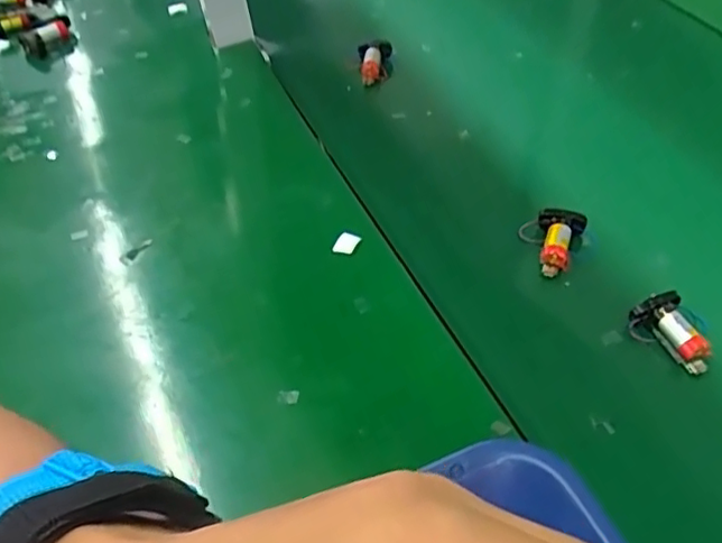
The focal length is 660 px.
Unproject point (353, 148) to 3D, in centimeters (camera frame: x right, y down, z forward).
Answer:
(-0.7, -11.3, 61.1)

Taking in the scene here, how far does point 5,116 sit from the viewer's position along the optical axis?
2.019ft

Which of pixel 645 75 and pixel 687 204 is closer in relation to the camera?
pixel 687 204

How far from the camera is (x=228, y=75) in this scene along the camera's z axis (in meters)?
0.647

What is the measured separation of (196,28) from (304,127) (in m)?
0.208

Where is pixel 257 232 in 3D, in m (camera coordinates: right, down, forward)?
(-0.079, -0.030, 0.506)

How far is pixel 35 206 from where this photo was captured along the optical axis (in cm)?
53.2

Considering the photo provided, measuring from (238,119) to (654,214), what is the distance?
35.7 centimetres

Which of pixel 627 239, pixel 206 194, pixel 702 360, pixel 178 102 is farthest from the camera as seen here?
pixel 178 102

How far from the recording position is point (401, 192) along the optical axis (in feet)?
1.926

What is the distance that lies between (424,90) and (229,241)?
0.239 metres

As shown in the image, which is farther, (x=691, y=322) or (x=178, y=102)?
(x=178, y=102)

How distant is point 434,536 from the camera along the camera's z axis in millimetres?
109

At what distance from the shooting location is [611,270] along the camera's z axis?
0.461 m

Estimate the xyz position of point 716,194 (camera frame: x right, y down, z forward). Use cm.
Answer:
(26.9, -5.8, 50.0)

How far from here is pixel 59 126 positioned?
608mm

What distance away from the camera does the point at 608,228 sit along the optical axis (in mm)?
489

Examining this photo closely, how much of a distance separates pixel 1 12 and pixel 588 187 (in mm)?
623

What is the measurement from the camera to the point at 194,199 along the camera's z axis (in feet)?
1.730

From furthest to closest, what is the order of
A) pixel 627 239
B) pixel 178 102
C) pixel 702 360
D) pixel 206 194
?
1. pixel 178 102
2. pixel 206 194
3. pixel 627 239
4. pixel 702 360

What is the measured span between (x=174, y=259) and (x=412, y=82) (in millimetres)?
285

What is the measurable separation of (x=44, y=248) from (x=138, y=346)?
0.436 ft
